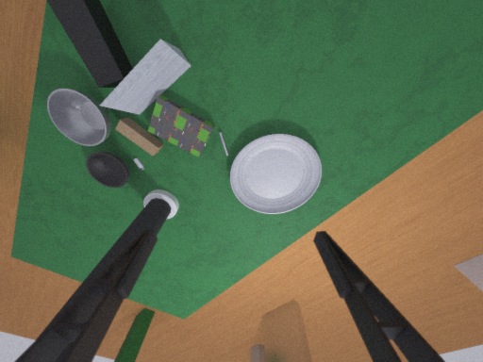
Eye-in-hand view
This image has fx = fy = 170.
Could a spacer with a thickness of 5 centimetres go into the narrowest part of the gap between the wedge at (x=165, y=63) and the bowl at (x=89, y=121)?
Nope
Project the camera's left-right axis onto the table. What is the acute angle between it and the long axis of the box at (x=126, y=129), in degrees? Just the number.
42
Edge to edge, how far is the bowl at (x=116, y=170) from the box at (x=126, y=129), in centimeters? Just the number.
6
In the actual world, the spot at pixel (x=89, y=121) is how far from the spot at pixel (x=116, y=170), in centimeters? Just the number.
12
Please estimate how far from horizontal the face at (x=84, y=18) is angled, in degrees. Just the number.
0
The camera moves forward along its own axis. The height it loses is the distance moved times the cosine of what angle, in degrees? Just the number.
30
